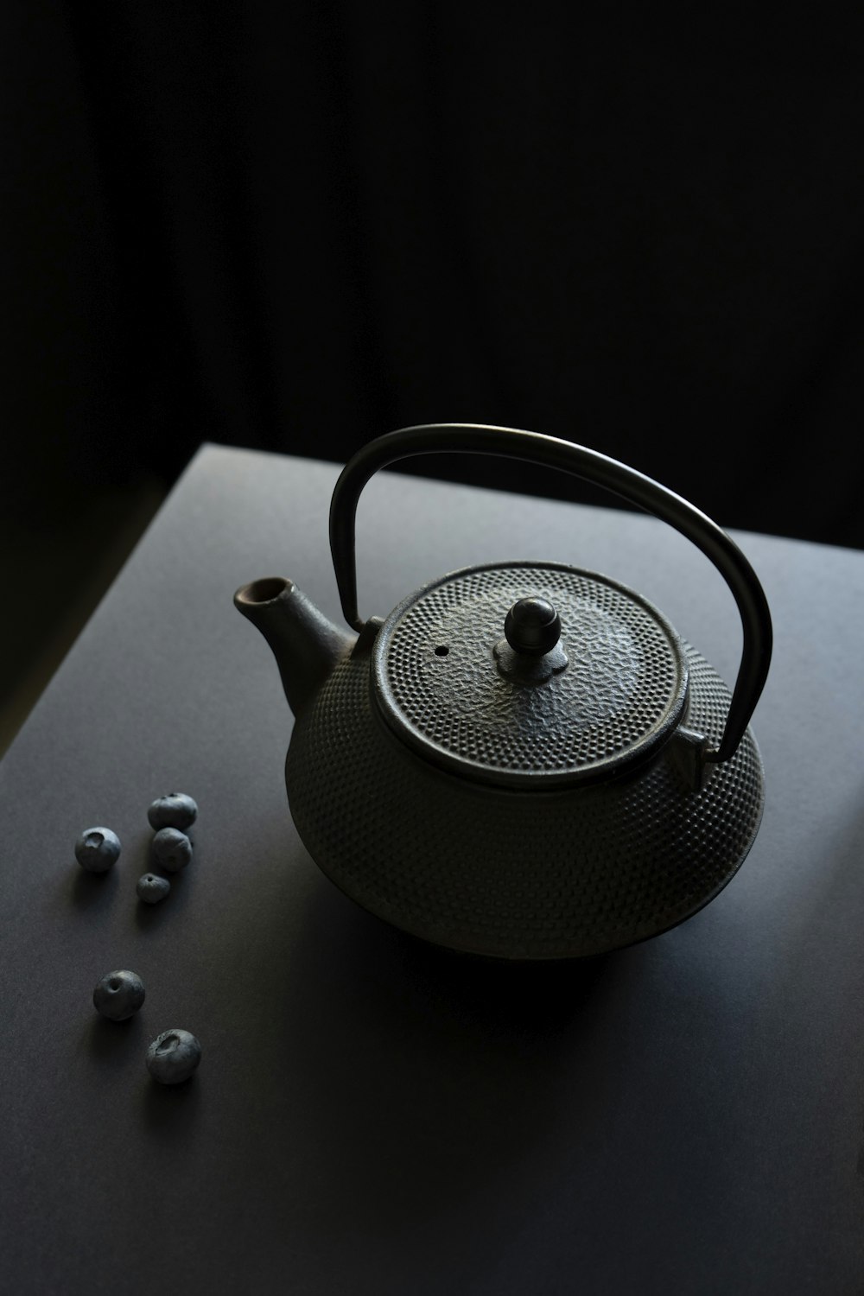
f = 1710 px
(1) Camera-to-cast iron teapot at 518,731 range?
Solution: 18.9 inches
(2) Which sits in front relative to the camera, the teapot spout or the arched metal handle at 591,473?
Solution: the arched metal handle
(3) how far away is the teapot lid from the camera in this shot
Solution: 19.3 inches
